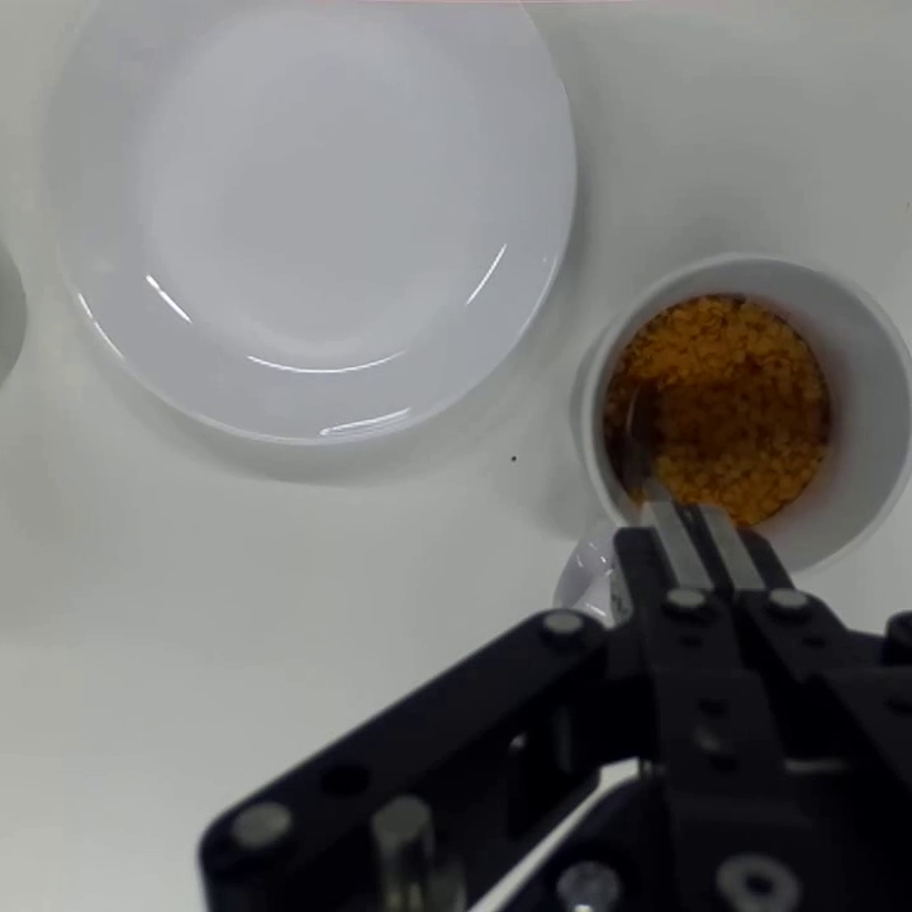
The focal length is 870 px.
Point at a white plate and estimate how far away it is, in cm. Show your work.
Position in the image: (310, 166)
Opposite edges: (57, 221), (570, 221)
Apparent span = 570 − 57 = 513 px
True span ≈ 18.5 cm
Distance = focal length × true span ÷ apparent span = 870 × 18.5 ÷ 513 = 31.4 cm
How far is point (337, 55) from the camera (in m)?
0.32
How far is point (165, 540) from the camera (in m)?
0.33
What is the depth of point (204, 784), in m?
0.34
